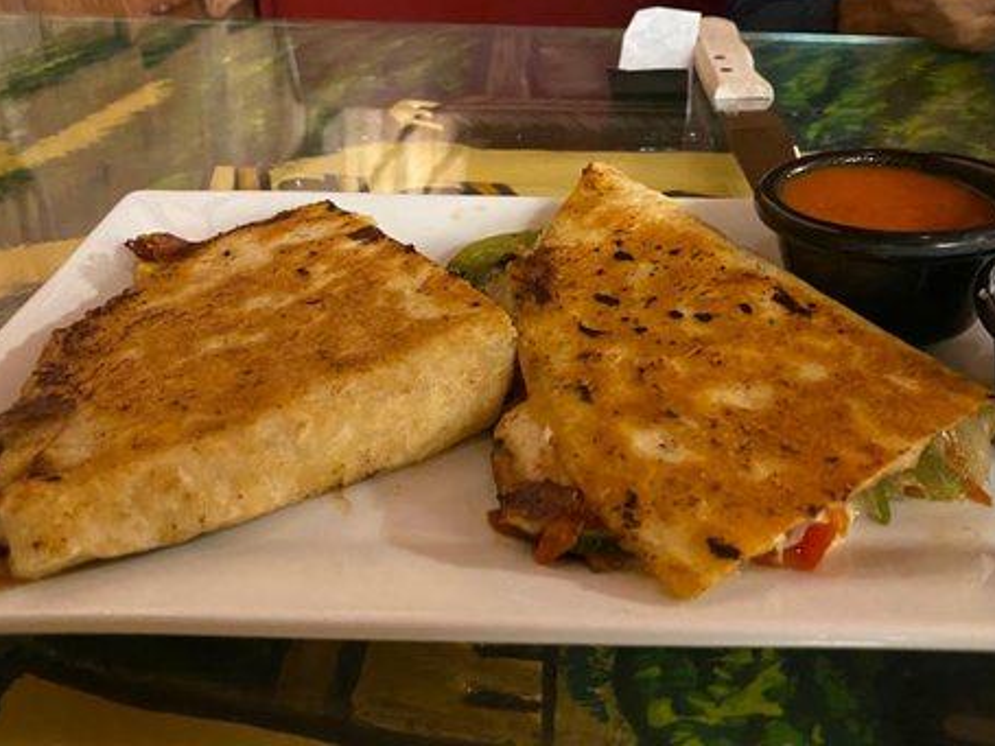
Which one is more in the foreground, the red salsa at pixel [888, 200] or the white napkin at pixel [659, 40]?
red salsa
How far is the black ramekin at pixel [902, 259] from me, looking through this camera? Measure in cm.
43.7
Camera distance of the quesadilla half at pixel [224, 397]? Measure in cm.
39.4
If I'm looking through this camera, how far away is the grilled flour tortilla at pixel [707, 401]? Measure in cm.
39.8
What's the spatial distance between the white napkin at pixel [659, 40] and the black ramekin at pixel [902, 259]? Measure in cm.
25.5
